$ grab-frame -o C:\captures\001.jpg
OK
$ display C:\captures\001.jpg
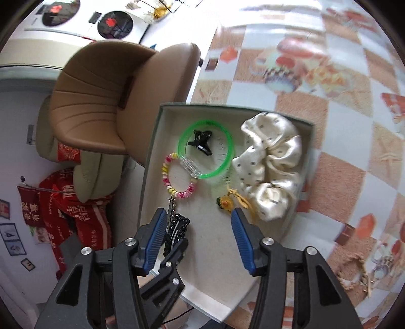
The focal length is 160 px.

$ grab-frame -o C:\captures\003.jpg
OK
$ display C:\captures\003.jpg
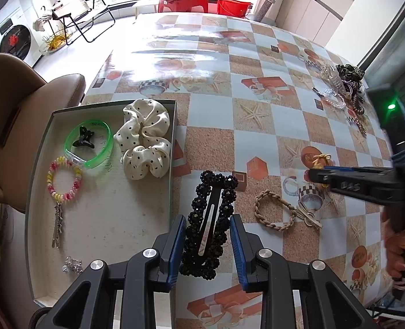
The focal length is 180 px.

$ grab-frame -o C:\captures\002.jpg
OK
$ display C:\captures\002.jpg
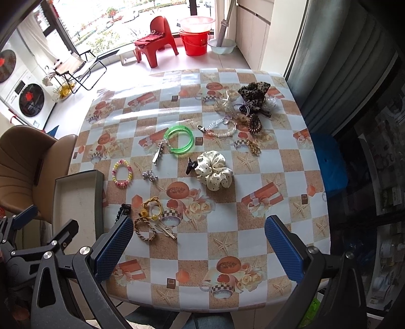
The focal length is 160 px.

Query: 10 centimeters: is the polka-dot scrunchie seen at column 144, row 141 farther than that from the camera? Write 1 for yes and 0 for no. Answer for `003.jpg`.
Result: 1
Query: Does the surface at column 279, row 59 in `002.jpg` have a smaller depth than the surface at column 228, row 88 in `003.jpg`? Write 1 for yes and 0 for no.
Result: 0
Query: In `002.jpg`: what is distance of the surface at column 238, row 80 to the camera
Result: 45.3 centimeters.
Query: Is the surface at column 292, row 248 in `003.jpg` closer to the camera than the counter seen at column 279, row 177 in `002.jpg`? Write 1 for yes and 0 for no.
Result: 1
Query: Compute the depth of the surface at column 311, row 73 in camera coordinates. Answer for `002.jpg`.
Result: 32.6 centimeters.
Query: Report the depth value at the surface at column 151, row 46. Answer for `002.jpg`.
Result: 115.5 centimeters.
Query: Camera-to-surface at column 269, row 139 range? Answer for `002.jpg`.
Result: 38.1 centimeters.
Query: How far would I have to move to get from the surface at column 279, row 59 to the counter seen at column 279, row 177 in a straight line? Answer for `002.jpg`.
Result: 56.7 centimeters.
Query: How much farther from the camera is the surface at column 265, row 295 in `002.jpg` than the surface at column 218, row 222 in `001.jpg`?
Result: 5.0 centimeters.
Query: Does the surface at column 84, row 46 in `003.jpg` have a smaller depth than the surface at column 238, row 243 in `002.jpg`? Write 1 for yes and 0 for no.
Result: 0
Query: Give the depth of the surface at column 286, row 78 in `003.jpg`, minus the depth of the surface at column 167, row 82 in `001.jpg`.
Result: -13.8 centimeters.
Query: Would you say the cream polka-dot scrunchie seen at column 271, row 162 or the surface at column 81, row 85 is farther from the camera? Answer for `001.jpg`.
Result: The surface at column 81, row 85.
